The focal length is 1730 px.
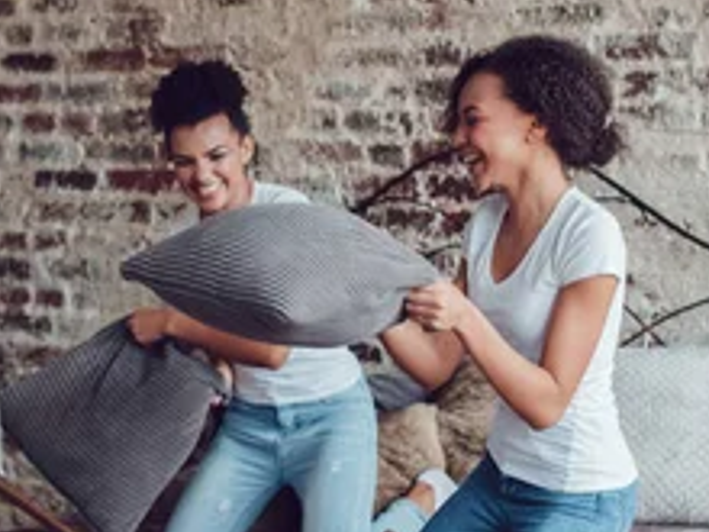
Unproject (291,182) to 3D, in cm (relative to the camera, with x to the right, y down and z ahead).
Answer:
(-21, -27, 563)

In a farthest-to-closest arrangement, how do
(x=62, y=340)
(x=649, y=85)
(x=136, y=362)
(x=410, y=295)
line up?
(x=62, y=340) → (x=649, y=85) → (x=136, y=362) → (x=410, y=295)

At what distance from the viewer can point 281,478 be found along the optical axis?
459 cm

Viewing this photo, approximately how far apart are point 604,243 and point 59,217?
293cm

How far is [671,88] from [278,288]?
205 cm

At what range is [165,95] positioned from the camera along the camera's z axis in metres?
4.52

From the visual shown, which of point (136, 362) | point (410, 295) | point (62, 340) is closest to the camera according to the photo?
point (410, 295)

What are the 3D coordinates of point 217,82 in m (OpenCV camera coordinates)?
(-0.36, -0.48, 4.51)

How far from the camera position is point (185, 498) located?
4.55m

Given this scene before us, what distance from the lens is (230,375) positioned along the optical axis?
4.64m

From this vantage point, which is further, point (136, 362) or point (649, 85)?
point (649, 85)

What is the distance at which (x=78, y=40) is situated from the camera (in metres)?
6.00

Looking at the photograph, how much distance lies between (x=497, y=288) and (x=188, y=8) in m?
2.32

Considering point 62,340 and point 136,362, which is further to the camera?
point 62,340

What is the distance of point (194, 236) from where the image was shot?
11.5ft

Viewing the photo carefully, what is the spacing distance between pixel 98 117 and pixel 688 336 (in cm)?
219

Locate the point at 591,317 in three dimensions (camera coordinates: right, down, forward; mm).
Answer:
(486, 107, 3592)

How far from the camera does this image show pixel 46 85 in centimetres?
608

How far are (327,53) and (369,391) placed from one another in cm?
127

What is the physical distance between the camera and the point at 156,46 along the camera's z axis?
584 centimetres

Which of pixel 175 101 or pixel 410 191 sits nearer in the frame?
pixel 175 101

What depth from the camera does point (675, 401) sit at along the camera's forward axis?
4.81 m

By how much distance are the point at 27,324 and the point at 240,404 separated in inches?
71.7
